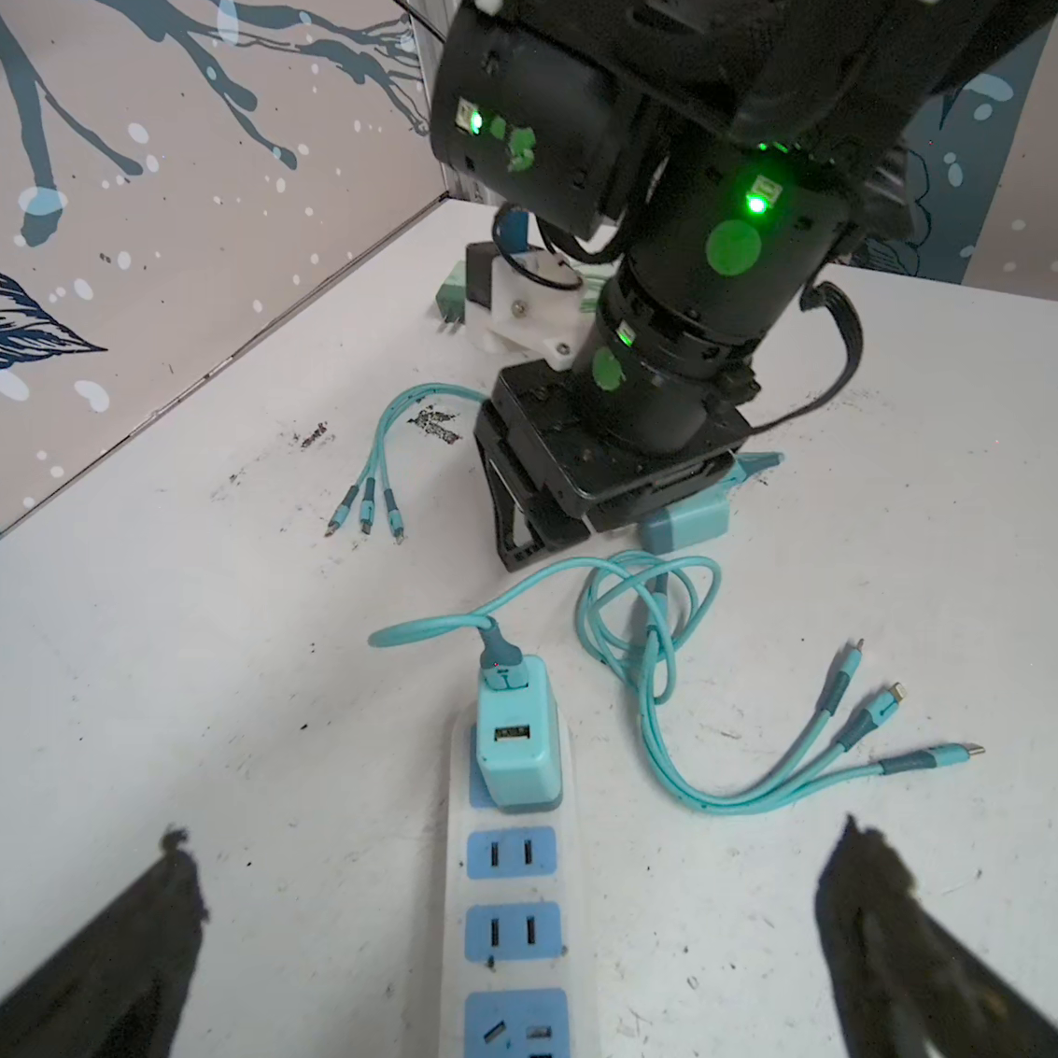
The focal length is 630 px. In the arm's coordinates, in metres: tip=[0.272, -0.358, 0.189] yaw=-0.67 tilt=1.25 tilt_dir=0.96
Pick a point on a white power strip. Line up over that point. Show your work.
White power strip: at (521, 1022)
Where the gripper would land: (575, 1035)
Offset right in the image ≈ -0.017 m
Offset up in the image ≈ 0.004 m
Image right, in the arm's axes = (cos(yaw), sin(yaw)) = (cos(-0.67), sin(-0.67)) = (0.784, -0.621)
Image up, in the arm's axes = (-sin(yaw), cos(yaw)) = (0.621, 0.784)
Move = offset right × image right + offset up × image up = -0.017 × (0.784, -0.621) + 0.004 × (0.621, 0.784) = (-0.011, 0.014) m
New position = tip + move = (0.272, -0.358) + (-0.011, 0.014) = (0.261, -0.344) m
Distance to move = √((-0.011)² + 0.014²) = 0.018 m
Lined up before the move (within 0.02 m)? 0.018 < 0.02, so yes
